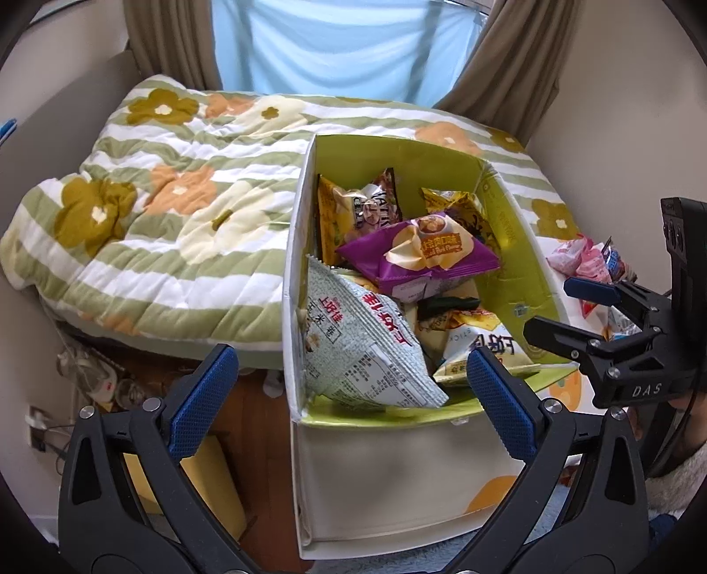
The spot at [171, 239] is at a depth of 0.564 meters.
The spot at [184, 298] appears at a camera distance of 0.485 meters.
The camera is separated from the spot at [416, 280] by 0.230 meters.
